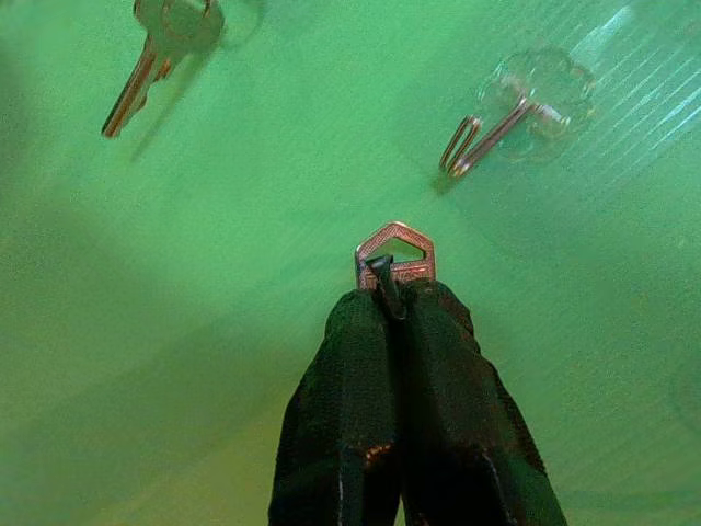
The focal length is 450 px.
Prompt: Guess how far the spot at (x=529, y=129) is from the lens. Report lengths in centimeters. Don't use digits.
Response: Ten centimetres

Prompt: what is the distance from camera to the spot at (x=315, y=116) minus the distance to the spot at (x=521, y=281)
Report lengths in centimeters. Don't use digits.
Response: Two centimetres

Prompt: What's the z-distance of the spot at (x=276, y=158) from the camera in centimeters? Don't use digits.
Response: Thirteen centimetres

Prompt: What distance is the spot at (x=87, y=29) from the camera at in centimeters? Don't use digits.
Response: Sixteen centimetres

Prompt: Estimate the distance between the camera and the spot at (x=392, y=373). Report lengths in centimeters. Don't use digits.
Response: Seven centimetres

